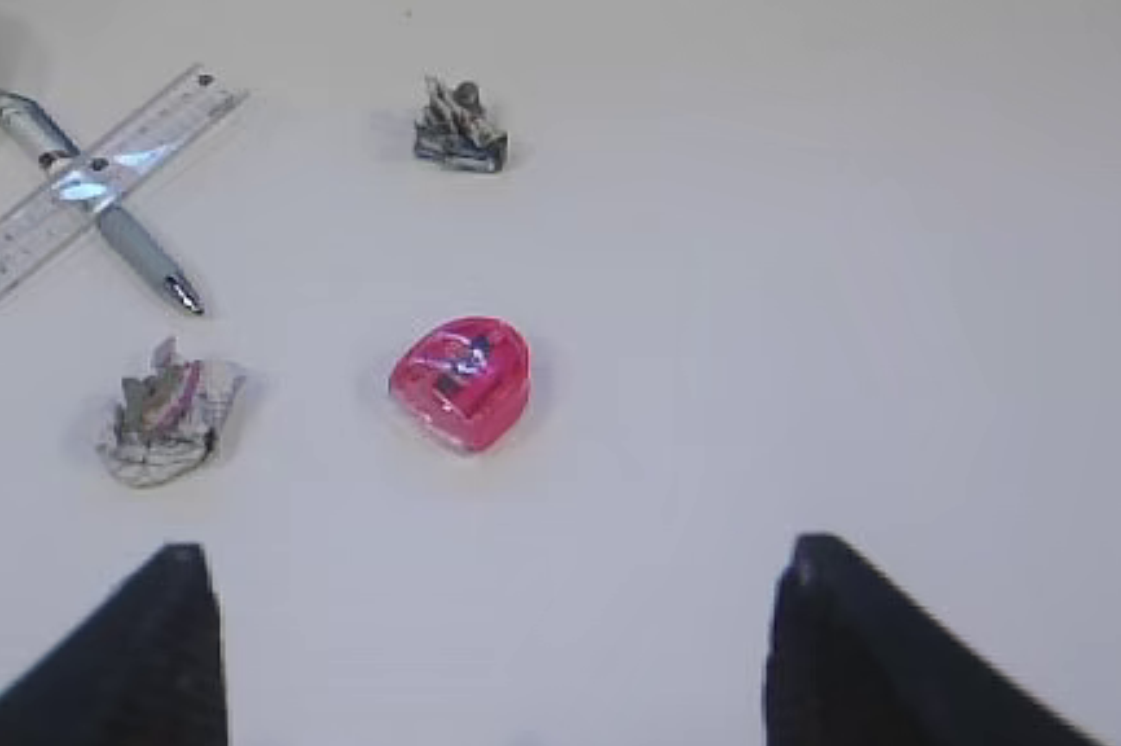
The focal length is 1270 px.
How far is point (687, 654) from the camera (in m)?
0.344
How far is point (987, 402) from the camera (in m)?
0.391
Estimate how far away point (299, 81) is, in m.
0.491
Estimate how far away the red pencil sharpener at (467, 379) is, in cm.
40.4
